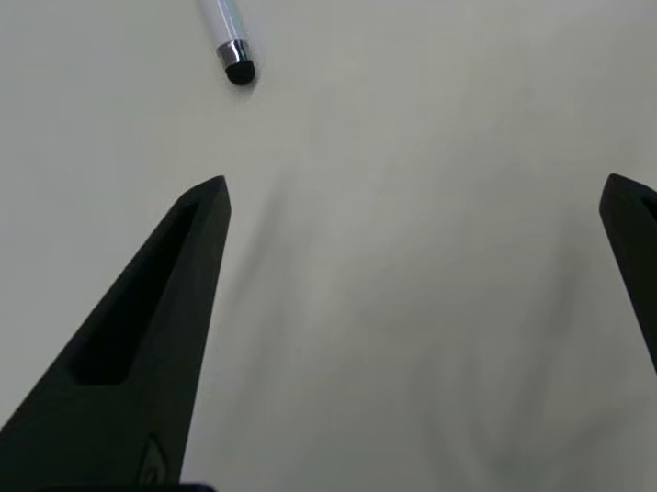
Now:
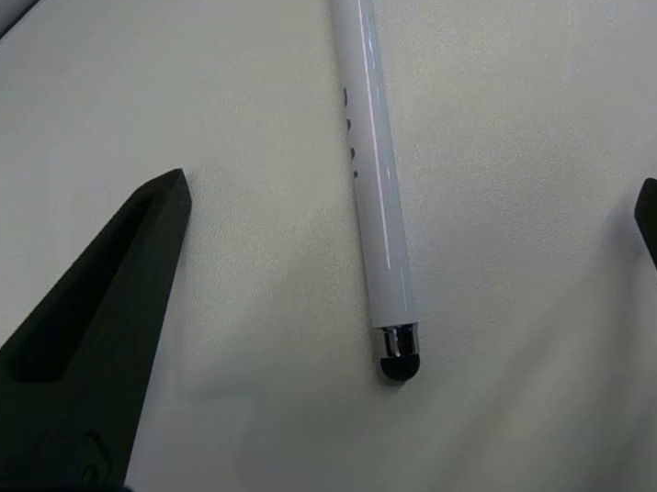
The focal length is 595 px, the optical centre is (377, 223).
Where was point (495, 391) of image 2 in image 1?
[318, 102]
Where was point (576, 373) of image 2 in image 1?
[372, 76]
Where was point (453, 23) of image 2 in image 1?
out of view
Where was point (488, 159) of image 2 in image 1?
out of view
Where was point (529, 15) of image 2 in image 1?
out of view
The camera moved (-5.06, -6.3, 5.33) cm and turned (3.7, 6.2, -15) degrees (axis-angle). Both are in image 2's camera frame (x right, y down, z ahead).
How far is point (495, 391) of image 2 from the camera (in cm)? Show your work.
Same point in image 1: (318, 102)
Lens distortion: small
Without the rotation = (318, 102) rotated by (-3.7, -6.2, 15) degrees = (283, 120)
Shift in y = 120 - 391 = -271 px
Pixels from centre = 120 - 223 = -103 px
Depth = (focal length * move down - pixels from centre * move ahead) / shift = (595 * (-6.3) - (-103) * 5.33) / (-271) = (-3748.5 - (-548.99)) / (-271) = -3199.51 / (-271) = 11.8 cm
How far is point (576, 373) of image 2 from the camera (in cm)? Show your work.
Same point in image 1: (372, 76)
Lens distortion: small
Without the rotation = (372, 76) rotated by (-3.7, -6.2, 15) degrees = (342, 111)
Shift in y = 111 - 373 = -262 px
Pixels from centre = 111 - 223 = -112 px
Depth = (focal length * move down - pixels from centre * move ahead) / shift = (595 * (-6.3) - (-112) * 5.33) / (-262) = (-3748.5 - (-596.96)) / (-262) = -3151.54 / (-262) = 12.0 cm
